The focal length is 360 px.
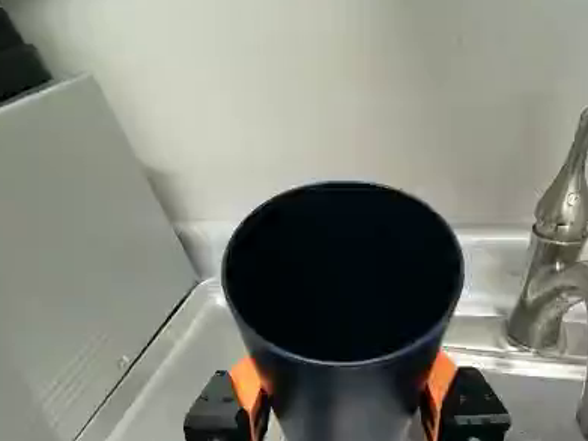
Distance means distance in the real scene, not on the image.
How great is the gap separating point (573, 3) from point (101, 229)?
0.512m

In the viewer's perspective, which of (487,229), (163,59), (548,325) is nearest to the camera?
(548,325)

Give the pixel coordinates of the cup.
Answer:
(343, 417)

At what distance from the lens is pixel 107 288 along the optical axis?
433 millimetres

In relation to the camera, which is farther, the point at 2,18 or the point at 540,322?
the point at 2,18

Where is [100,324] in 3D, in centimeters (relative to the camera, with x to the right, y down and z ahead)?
(-21.6, 11.8, 42.0)

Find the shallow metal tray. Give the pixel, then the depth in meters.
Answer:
[155,387], 0.464 meters

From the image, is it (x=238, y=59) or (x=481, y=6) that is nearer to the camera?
(x=481, y=6)

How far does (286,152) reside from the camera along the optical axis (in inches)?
19.49

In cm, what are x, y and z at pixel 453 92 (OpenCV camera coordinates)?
(16.8, -13.2, 38.9)

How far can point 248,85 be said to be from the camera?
0.467m

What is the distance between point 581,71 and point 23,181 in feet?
1.733

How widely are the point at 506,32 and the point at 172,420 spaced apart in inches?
21.12

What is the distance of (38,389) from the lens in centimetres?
35.7

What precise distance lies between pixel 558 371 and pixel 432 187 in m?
0.259

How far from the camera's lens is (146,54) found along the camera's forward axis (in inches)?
19.44

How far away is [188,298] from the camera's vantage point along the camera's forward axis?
55.7 centimetres

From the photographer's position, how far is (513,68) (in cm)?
35.9

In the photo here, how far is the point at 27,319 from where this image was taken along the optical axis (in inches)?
14.03
